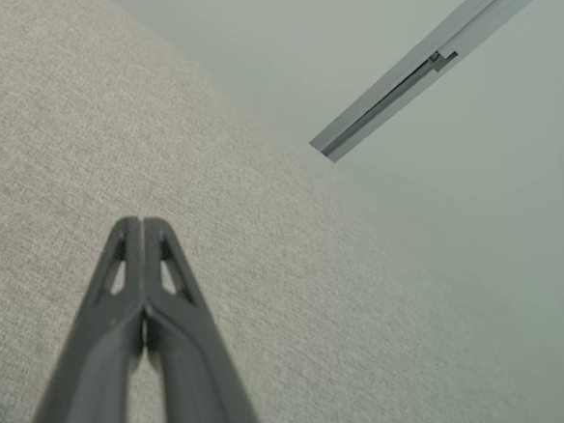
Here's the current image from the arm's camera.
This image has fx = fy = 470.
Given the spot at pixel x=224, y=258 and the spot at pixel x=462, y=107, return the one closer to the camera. The spot at pixel x=224, y=258
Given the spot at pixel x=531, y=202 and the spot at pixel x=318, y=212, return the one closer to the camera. The spot at pixel x=318, y=212
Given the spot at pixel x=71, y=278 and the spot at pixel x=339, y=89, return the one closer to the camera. The spot at pixel x=71, y=278
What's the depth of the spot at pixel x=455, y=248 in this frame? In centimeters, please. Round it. 100 cm
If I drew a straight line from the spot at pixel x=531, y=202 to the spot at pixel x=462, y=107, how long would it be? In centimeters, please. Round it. 23 cm
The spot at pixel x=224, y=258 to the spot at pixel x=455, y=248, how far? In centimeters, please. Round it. 82 cm
